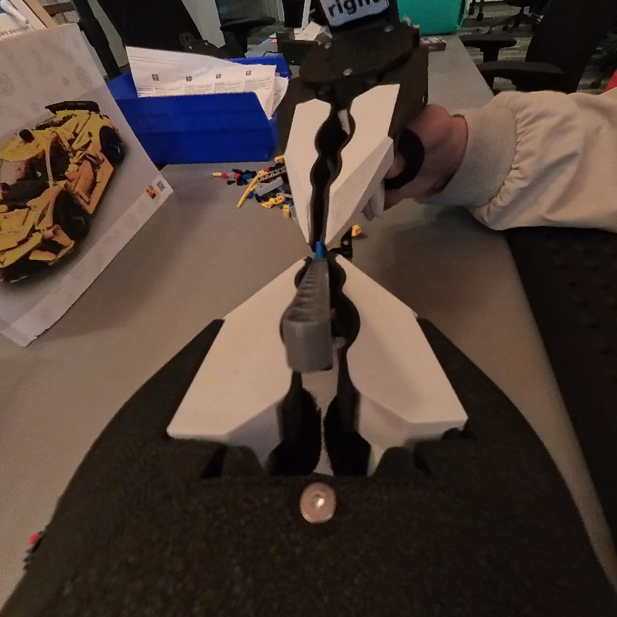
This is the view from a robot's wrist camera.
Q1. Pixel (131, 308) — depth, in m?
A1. 0.31m.

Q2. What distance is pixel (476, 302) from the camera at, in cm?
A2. 27cm.

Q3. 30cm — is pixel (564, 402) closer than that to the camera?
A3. Yep.

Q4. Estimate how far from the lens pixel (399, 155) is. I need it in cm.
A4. 18cm.

